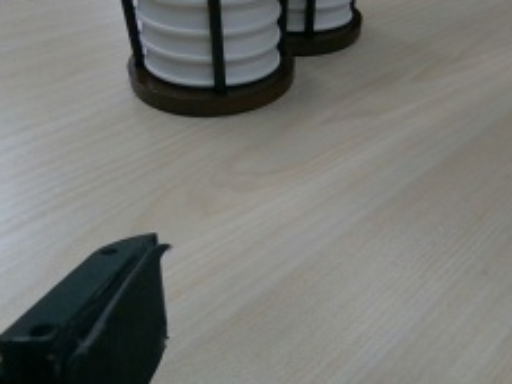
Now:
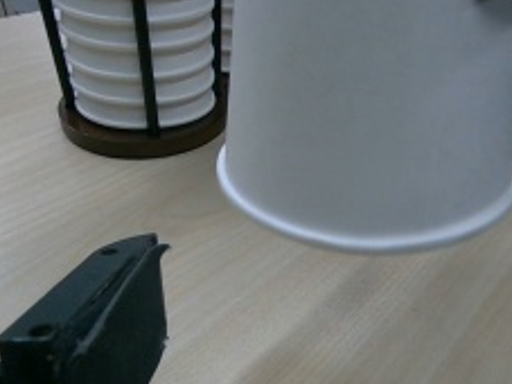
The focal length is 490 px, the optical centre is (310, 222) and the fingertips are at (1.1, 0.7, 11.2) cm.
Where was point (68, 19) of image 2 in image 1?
out of view
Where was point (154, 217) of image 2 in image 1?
[221, 174]
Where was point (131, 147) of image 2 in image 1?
[199, 105]
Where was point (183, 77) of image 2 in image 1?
[251, 34]
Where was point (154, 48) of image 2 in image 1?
[223, 3]
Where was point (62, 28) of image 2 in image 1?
out of view
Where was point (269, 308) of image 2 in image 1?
[331, 270]
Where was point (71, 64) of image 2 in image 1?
[141, 21]
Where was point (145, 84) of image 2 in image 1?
[213, 41]
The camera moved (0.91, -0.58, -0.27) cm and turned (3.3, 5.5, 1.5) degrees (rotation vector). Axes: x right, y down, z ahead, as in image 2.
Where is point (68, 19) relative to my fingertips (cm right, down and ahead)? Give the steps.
In image 1: out of view, so can't triangulate
Depth by eye ~ 23.9 cm
Right of the camera = (x - centre x) * depth / focal length = (68 - 310) * 23.9 / 490 = -11.8 cm
Down from the camera = (y - centre y) * depth / focal length = (19 - 222) * 23.9 / 490 = -9.9 cm
Offset = (right, down, depth) - fingertips = (-11.8, -9.9, 23.9) - (1.1, 0.7, 11.2) = (-12.9, -10.6, 12.7) cm
Between the fingers? no
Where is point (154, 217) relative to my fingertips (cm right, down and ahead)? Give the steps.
In image 1: (221, 174)
Lens distortion: small
Without the rotation = (221, 174) rotated by (-3.3, -5.5, -1.5) degrees = (171, 205)
Disparity in x = 171 - 154 = 17 px
Pixels from centre = 171 - 310 = -139 px
Depth = (focal length * move right - pixels from centre * move ahead) / disparity = (490 * 0.91 - (-139) * (-0.27)) / 17 = (445.9 - 37.53) / 17 = 408.37 / 17 = 24.0 cm
Right of the camera = (x - centre x) * depth / focal length = (154 - 310) * 24.0 / 490 = -7.6 cm
Down from the camera = (y - centre y) * depth / focal length = (217 - 222) * 24.0 / 490 = -0.2 cm
Offset = (right, down, depth) - fingertips = (-7.6, -0.2, 24.0) - (1.1, 0.7, 11.2) = (-8.7, -0.9, 12.8) cm
Between the fingers? no
